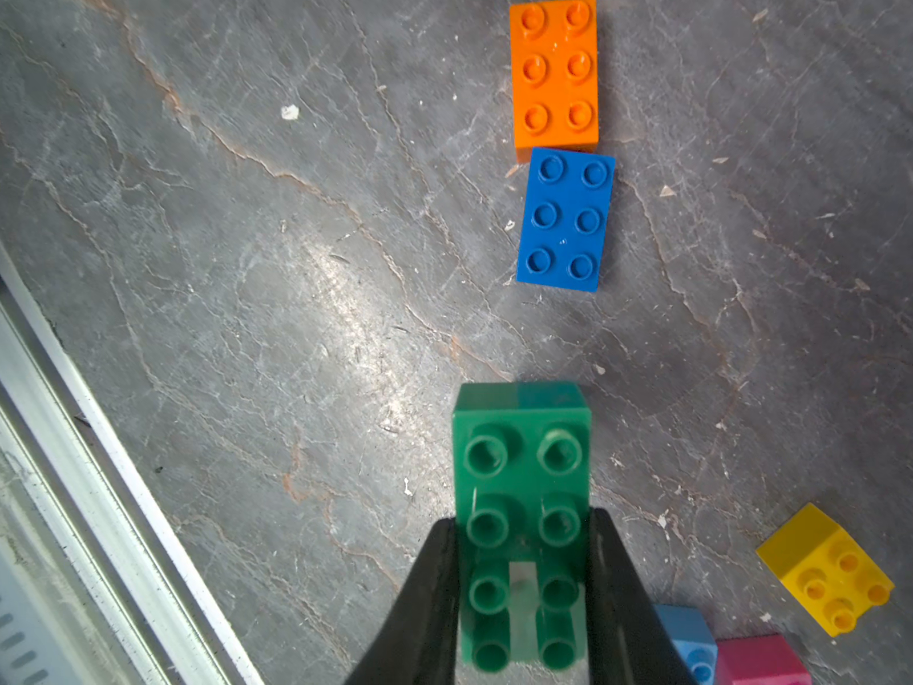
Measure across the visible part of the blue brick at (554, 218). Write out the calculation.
True span ≈ 3.1 cm
Edges: (524, 214), (606, 225)
Span in pixels = √((606 - 524)² + (225 - 214)²) = 83 px
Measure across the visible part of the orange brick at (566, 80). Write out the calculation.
True span ≈ 3.1 cm
Edges: (512, 82), (597, 79)
Span in pixels = √((597 - 512)² + (82 - 79)²) = 85 px
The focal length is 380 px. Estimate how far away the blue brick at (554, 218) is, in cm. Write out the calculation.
Distance = focal length · true span / span in pixels = 380 · 3.1 / 83 = 14.2 cm
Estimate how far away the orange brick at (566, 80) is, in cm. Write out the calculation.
Distance = focal length · true span / span in pixels = 380 · 3.1 / 85 = 13.9 cm
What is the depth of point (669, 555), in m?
0.18
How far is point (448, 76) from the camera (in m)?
0.16
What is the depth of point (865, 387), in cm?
16.5
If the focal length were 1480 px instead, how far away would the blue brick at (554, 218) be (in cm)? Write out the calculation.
Distance = focal length · true span / span in pixels = 1480 · 3.1 / 83 = 55.3 cm
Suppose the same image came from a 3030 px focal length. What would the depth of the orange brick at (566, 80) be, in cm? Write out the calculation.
Distance = focal length · true span / span in pixels = 3030 · 3.1 / 85 = 110.5 cm
